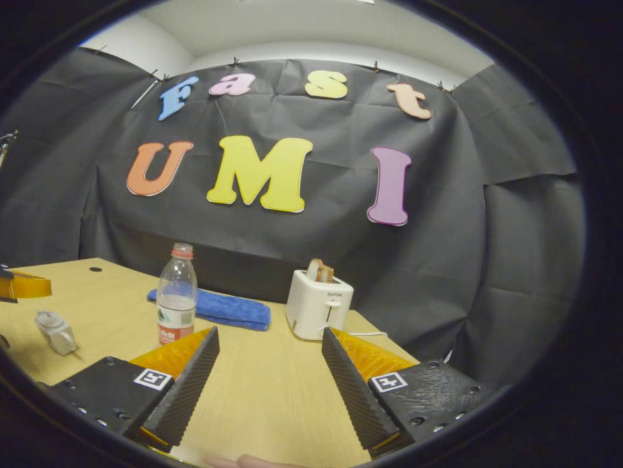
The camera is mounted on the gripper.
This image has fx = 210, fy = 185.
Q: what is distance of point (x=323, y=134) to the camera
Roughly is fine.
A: approximately 706 mm
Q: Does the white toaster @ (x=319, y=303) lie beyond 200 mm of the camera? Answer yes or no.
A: yes
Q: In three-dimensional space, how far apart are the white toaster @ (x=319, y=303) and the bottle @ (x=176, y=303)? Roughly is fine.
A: approximately 311 mm
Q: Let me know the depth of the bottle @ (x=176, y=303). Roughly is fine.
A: approximately 221 mm
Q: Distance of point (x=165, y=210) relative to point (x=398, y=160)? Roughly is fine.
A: approximately 905 mm
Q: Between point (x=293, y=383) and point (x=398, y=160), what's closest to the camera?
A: point (x=293, y=383)
